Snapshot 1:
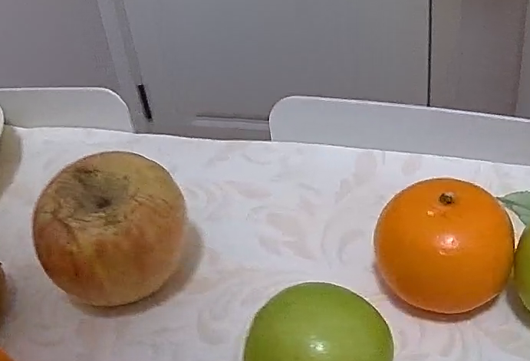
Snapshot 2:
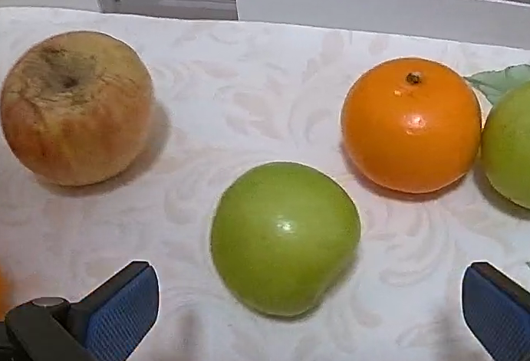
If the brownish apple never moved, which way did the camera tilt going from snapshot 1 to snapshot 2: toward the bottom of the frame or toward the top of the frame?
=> toward the bottom of the frame
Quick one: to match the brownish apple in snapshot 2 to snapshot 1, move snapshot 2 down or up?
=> down
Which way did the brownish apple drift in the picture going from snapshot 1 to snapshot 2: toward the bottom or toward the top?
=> toward the top
